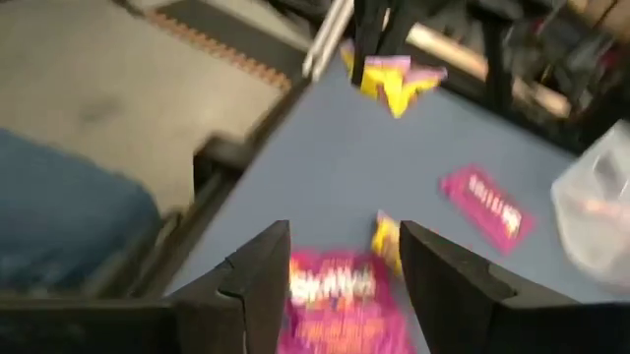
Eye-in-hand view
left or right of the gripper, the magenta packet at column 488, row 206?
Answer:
Right, that's it.
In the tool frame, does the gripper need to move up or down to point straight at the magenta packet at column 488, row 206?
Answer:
Go down.
